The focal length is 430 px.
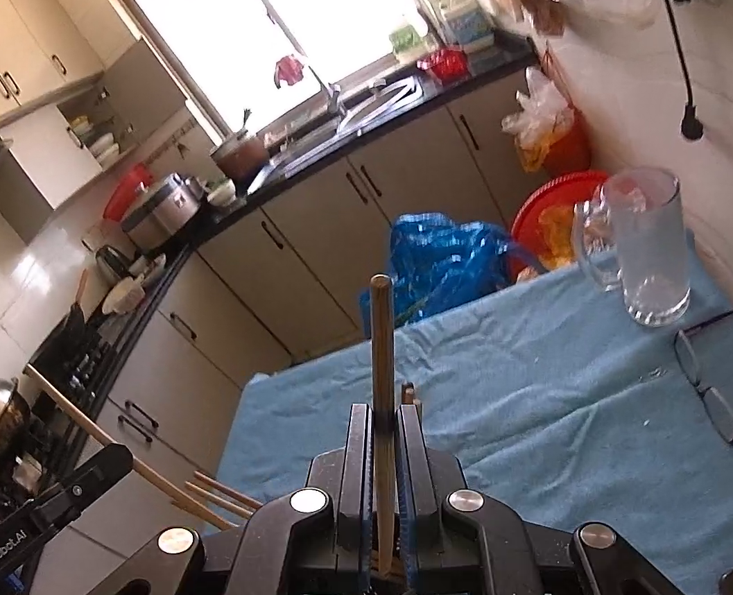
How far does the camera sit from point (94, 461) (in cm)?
17.5

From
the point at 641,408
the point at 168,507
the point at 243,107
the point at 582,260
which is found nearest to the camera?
the point at 641,408

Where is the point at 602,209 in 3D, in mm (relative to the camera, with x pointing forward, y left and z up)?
(360, -227, 87)

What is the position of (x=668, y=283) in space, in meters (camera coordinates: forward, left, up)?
(0.350, -0.303, 0.015)

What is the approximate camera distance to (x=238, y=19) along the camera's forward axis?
5.187ft

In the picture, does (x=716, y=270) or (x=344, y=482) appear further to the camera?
(x=716, y=270)

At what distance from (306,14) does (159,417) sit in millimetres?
1700

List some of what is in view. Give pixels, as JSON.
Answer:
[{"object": "glass mug", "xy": [643, 255]}]

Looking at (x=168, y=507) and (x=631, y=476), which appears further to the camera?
(x=168, y=507)

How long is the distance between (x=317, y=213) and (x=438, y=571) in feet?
4.849

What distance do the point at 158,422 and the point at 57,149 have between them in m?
1.183

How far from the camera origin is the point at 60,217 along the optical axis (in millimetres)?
1572

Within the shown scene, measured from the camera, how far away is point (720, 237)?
0.495 metres

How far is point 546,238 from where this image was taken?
2.761ft

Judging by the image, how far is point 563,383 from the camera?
0.399 meters

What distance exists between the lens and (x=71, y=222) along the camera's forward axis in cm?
162.4

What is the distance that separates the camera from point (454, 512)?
76 mm

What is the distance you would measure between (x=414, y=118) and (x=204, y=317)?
3.373ft
